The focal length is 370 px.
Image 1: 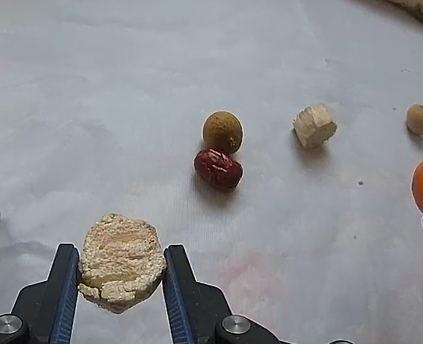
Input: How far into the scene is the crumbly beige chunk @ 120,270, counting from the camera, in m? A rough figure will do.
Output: 0.11
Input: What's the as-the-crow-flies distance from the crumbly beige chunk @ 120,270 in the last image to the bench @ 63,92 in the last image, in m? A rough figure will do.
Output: 0.15
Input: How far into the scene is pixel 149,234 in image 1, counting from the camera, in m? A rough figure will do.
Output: 0.12
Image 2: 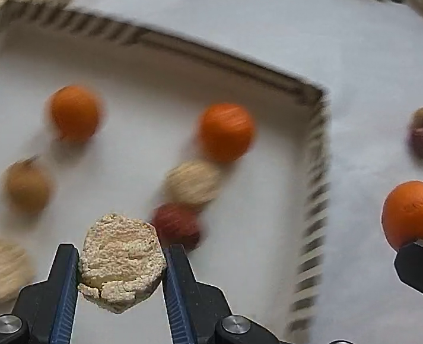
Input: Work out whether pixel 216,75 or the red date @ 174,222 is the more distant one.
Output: pixel 216,75
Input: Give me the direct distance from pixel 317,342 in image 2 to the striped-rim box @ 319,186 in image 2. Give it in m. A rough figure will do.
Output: 0.09
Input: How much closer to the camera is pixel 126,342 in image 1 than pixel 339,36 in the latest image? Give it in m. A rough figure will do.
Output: 0.17
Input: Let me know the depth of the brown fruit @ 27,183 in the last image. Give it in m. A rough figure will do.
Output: 0.16
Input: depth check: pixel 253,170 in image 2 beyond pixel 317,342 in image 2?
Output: yes
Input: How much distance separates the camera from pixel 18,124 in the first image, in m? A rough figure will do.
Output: 0.20
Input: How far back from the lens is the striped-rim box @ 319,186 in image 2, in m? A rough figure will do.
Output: 0.20
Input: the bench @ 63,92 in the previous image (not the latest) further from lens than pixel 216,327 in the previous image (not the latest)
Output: yes
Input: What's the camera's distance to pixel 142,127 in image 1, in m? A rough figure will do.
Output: 0.22
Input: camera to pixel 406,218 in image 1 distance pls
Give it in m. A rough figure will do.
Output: 0.24
